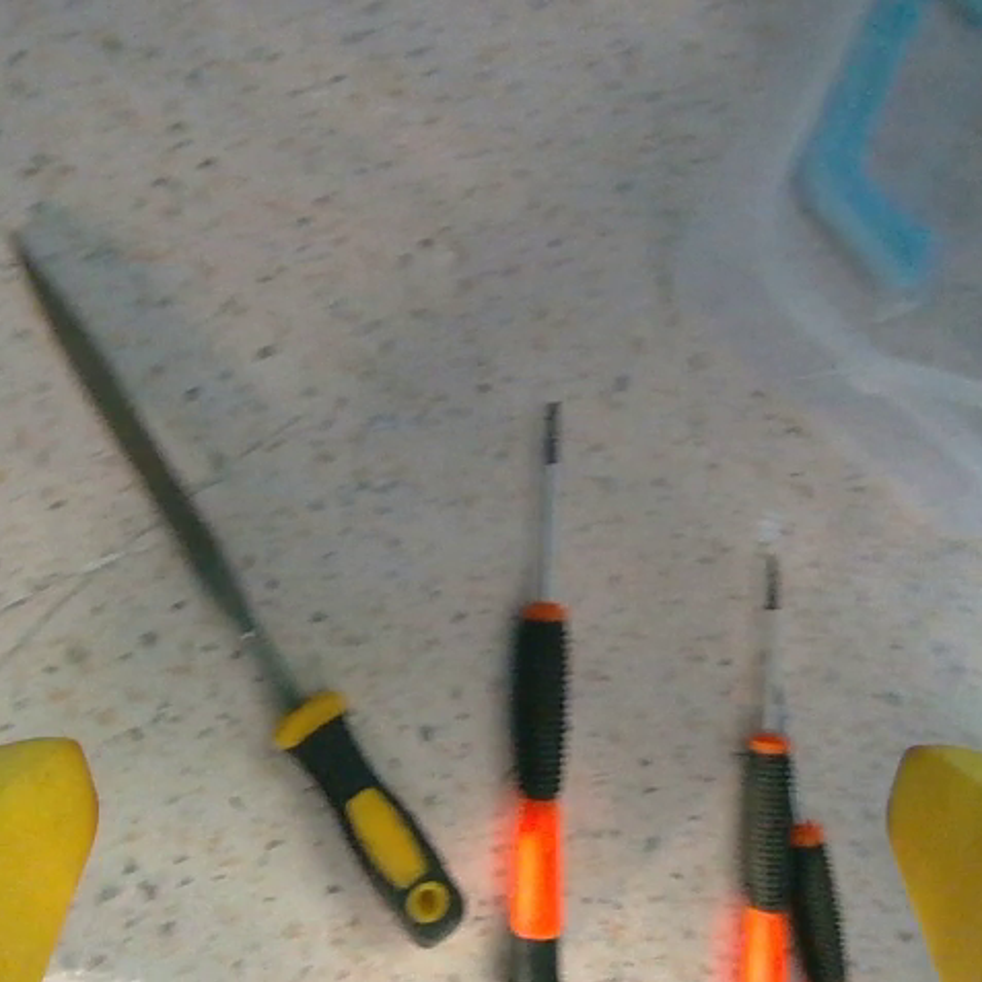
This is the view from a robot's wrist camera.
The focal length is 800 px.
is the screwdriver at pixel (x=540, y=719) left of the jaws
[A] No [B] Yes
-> A
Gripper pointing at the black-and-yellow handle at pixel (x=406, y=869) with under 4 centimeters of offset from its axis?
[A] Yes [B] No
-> B
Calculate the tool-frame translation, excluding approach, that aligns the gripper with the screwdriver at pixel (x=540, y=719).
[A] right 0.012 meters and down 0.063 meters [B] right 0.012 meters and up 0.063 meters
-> A
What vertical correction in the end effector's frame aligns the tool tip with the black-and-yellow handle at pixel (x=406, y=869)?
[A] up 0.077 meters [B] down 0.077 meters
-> B
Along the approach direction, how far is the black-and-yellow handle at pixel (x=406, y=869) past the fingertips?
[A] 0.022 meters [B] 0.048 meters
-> B
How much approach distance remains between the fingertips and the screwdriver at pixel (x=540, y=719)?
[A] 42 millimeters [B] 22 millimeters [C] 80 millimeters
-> C
